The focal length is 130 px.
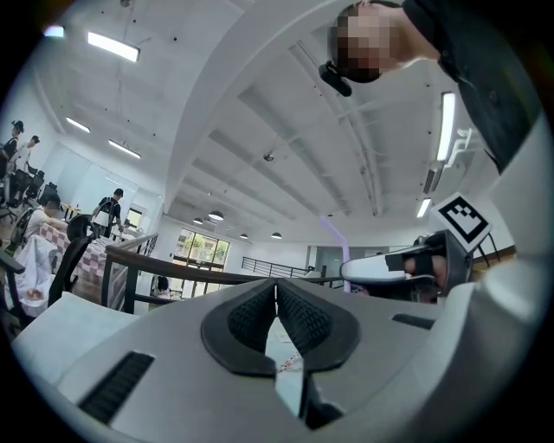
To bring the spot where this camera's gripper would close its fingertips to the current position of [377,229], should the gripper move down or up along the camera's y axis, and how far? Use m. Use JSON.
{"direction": "down", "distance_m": 0.390}

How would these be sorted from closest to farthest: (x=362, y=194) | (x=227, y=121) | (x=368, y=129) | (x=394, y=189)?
(x=368, y=129), (x=227, y=121), (x=394, y=189), (x=362, y=194)

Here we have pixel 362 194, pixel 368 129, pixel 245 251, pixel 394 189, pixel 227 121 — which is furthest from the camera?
pixel 245 251

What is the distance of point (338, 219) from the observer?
5337 millimetres

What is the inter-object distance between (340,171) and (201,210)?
6.81 metres

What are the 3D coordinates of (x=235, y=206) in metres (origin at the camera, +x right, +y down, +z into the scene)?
(-1.894, -0.547, 5.896)

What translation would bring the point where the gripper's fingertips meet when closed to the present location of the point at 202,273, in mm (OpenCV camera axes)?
(-481, 306, 627)

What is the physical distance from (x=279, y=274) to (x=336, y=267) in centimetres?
278.5

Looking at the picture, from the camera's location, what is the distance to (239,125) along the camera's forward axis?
2.38 metres

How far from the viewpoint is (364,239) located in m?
4.45

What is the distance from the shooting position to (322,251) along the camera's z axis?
584.1cm

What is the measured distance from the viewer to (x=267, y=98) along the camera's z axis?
5.662 ft

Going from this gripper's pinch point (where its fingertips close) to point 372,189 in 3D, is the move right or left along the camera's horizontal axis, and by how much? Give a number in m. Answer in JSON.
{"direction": "right", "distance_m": 2.570}

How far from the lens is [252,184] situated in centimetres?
452.7

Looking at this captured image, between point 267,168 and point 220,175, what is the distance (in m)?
1.68

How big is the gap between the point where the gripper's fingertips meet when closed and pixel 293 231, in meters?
6.49

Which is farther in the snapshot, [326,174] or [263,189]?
[263,189]

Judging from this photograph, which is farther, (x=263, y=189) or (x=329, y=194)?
(x=263, y=189)

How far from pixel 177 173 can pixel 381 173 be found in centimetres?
433.3

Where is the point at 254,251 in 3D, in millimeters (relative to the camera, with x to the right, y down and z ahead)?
(-1200, 1920, 7320)

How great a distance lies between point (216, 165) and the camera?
3720 millimetres

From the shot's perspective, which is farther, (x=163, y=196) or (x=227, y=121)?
(x=163, y=196)

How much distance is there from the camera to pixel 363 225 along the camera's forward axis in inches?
182.12

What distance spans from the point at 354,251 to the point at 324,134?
186.52 inches

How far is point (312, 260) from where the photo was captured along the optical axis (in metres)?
5.82

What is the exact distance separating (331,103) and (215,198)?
17.189ft

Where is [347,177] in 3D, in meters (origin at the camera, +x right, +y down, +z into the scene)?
(1.969, -1.108, 3.236)
